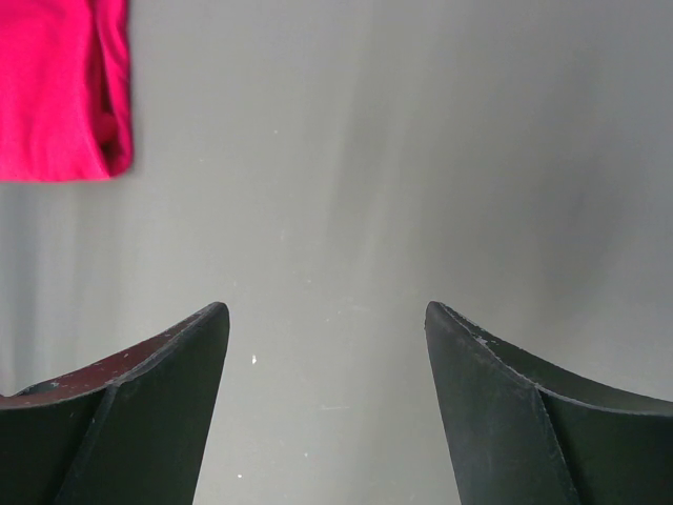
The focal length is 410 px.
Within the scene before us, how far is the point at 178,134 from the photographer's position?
327 millimetres

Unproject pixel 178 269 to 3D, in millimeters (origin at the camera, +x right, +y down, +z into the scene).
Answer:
(-133, 12, 346)

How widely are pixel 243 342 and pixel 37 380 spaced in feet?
1.261

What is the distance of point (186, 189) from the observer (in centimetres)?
32.9

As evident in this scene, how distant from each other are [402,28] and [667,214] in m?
0.157

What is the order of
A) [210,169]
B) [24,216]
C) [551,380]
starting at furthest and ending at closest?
[24,216] > [210,169] > [551,380]

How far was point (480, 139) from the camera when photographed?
20.9cm

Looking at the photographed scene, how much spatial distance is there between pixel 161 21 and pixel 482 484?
37.1 centimetres

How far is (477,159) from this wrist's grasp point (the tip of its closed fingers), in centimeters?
12.0

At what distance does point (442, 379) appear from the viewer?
0.422ft

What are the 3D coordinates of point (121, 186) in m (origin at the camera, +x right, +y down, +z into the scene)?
(-0.198, -0.064, 0.376)

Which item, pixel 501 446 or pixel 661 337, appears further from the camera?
pixel 661 337

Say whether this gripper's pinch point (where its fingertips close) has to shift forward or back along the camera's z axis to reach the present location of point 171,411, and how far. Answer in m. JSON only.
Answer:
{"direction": "back", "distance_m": 0.053}

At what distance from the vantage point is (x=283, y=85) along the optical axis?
0.268 meters

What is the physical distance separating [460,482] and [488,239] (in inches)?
5.13

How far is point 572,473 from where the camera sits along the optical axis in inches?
2.41

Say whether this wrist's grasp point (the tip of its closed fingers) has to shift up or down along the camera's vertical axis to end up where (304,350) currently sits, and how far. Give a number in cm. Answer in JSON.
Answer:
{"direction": "down", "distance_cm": 4.5}

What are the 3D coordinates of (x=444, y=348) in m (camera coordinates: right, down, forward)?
(0.033, 0.029, 0.127)

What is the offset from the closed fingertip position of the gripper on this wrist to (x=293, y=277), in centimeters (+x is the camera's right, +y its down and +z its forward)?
(-2.5, -0.6, 13.3)

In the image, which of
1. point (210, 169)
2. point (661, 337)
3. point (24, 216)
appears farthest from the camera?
point (24, 216)

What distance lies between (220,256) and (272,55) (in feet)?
0.487

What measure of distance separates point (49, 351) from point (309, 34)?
47.8 cm

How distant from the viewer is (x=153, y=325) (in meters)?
0.374

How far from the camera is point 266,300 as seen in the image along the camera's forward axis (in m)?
0.298

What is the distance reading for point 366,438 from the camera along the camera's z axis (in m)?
0.266

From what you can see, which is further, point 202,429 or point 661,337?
point 661,337

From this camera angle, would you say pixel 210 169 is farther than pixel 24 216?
No
